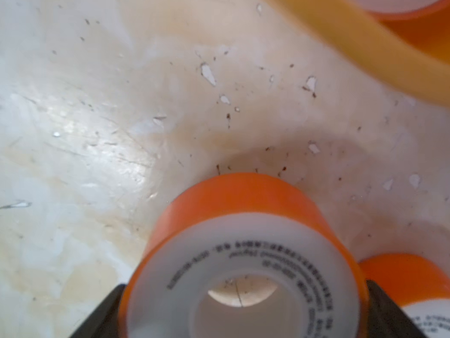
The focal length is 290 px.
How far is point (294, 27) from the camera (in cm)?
10.7
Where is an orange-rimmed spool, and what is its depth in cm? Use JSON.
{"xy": [241, 215], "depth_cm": 8.3}
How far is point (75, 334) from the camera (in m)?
0.073
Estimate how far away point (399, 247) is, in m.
0.130
